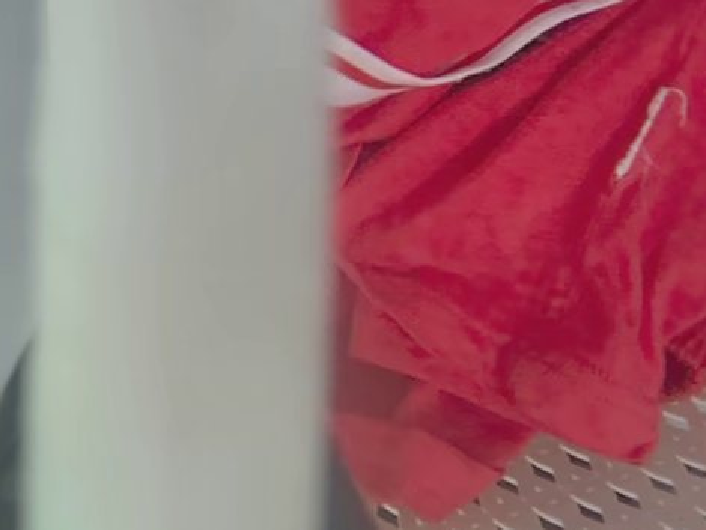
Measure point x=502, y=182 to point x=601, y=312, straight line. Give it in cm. 4.9 centimeters
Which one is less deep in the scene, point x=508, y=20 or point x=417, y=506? point x=508, y=20
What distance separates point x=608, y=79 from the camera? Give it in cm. 22.8 centimeters
